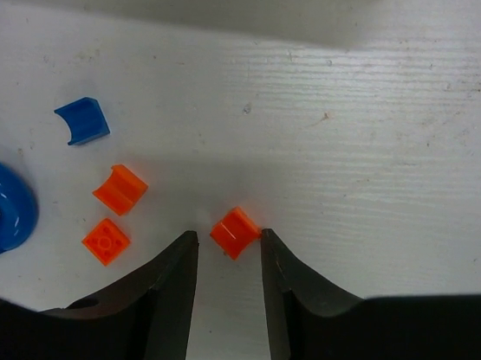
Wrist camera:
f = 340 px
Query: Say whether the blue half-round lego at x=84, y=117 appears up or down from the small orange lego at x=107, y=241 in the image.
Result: up
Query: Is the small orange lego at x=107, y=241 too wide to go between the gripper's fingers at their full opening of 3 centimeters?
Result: No.
